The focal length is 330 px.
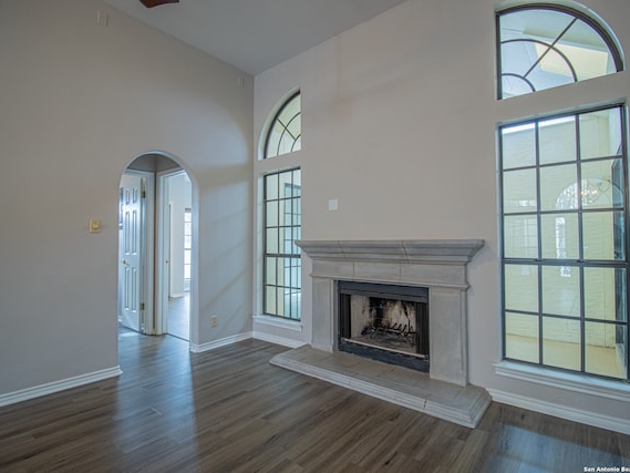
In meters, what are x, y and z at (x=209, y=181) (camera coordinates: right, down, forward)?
(-1.30, -0.69, 4.16)

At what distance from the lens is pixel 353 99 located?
3612 mm

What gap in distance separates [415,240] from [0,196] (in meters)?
3.42

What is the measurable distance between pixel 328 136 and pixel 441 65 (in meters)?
1.36

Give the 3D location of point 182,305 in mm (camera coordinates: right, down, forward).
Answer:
(-2920, 1516, 7411)

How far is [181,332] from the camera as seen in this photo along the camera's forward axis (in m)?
4.94

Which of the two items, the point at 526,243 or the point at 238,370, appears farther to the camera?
the point at 238,370

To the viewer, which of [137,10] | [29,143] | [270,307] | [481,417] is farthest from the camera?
[270,307]

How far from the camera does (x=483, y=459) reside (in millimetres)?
1944

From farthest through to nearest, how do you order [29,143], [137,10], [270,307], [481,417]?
[270,307], [137,10], [29,143], [481,417]

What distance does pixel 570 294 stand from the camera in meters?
2.43

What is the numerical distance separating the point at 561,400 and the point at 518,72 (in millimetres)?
2562

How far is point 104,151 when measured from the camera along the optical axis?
3275 mm

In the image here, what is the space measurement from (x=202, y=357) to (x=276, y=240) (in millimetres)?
1684

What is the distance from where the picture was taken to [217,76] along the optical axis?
4258 mm

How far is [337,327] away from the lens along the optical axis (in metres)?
3.62

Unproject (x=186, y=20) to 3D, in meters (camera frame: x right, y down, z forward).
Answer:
(-1.34, -2.26, 3.52)

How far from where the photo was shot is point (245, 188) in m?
4.56

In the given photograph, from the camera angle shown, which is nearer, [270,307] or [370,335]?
[370,335]

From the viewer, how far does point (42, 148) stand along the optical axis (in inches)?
115

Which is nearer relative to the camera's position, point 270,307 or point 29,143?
point 29,143

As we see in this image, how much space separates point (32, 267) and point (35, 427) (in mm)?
1251

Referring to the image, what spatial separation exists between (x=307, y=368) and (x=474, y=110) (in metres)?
2.81
